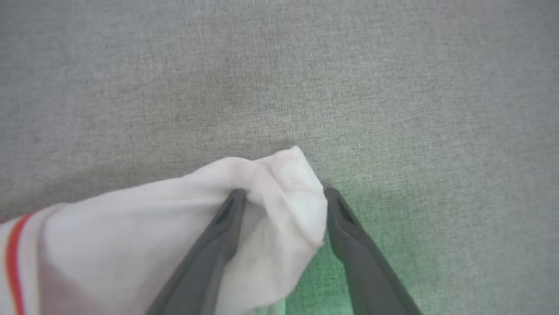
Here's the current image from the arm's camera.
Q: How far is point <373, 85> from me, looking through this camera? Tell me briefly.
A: 11.5 cm.
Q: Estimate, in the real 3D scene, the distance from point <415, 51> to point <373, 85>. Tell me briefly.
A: Around 3.7 cm, point to point.
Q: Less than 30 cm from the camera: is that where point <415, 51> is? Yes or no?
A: yes
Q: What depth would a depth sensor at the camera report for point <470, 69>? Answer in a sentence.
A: I'd estimate 12.4 cm.
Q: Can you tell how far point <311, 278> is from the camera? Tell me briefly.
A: Somewhere near 9.8 cm.
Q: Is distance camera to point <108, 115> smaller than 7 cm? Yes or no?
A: no
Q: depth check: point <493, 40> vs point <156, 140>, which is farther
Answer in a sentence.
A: Point <493, 40> is the more distant one.
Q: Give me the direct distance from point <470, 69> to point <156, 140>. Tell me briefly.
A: 18.0 cm or so.
